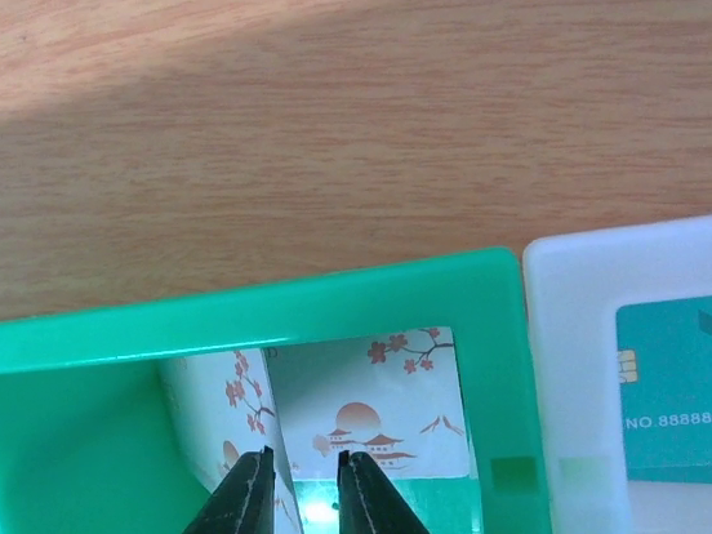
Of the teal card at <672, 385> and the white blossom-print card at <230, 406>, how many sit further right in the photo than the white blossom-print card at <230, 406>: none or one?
One.
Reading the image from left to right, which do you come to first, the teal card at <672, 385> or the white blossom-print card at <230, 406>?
The white blossom-print card.
